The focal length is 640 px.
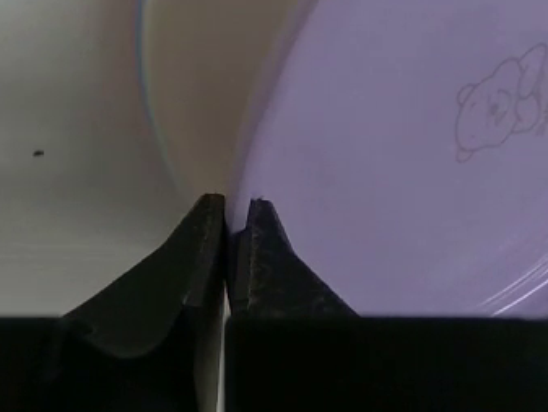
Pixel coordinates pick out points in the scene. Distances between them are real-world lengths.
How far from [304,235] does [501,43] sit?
0.079 meters

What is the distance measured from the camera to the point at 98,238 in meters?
0.267

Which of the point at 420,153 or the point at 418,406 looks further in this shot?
the point at 420,153

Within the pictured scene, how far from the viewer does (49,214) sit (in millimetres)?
253

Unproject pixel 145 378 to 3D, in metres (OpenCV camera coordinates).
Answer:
(-0.011, 0.015, 0.058)

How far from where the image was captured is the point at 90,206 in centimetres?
26.0

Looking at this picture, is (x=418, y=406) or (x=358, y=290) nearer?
(x=418, y=406)

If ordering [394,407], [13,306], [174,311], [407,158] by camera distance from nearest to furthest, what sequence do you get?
[394,407] → [174,311] → [407,158] → [13,306]

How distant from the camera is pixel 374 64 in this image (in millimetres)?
160

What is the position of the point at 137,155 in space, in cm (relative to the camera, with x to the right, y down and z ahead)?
(-5.6, -2.1, 26.2)

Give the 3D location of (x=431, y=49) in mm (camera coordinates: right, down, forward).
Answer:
(42, -42, 168)

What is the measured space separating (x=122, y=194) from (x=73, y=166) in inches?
0.96

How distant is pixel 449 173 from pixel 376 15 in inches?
2.57

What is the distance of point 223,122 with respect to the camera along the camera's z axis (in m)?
0.265

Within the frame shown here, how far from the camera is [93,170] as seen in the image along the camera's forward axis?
25.5 cm

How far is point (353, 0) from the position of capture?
145 mm

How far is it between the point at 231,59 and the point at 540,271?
0.145m

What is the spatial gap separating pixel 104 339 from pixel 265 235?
0.050 meters

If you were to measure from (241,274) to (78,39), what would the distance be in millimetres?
167

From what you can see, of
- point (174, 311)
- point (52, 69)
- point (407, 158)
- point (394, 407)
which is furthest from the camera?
point (52, 69)

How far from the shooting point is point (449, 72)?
0.578 ft

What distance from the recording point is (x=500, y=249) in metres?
0.230

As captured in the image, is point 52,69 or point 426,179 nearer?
point 426,179
